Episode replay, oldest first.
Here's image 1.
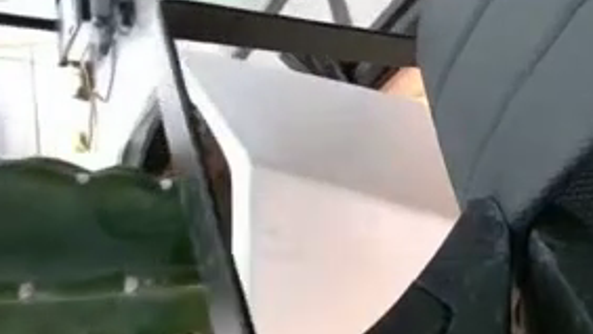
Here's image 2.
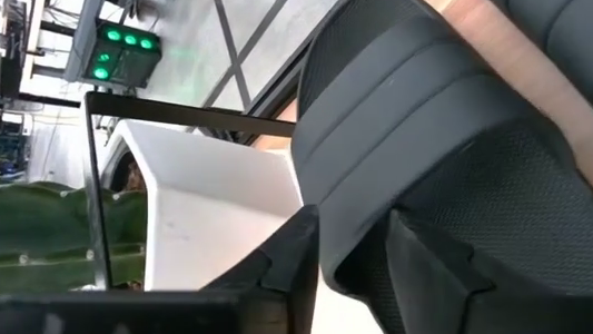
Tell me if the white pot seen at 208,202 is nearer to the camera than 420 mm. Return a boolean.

True

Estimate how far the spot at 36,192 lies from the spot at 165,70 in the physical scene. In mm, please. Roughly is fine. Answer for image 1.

97 mm

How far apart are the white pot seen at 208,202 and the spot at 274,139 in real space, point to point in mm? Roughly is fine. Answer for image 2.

111 mm

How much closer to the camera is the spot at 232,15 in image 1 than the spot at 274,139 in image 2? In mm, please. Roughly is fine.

145 mm

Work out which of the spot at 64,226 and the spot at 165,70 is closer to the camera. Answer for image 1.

The spot at 165,70

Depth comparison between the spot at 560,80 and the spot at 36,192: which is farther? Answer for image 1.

The spot at 36,192

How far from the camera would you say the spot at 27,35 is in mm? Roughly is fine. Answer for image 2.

3127 mm

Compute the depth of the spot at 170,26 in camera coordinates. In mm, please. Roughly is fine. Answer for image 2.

2990 mm

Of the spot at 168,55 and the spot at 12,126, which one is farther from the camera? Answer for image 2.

The spot at 12,126

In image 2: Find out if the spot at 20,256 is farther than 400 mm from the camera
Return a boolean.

False

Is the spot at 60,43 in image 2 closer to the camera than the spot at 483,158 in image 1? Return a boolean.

False

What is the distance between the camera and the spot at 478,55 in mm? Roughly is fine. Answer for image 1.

115 mm

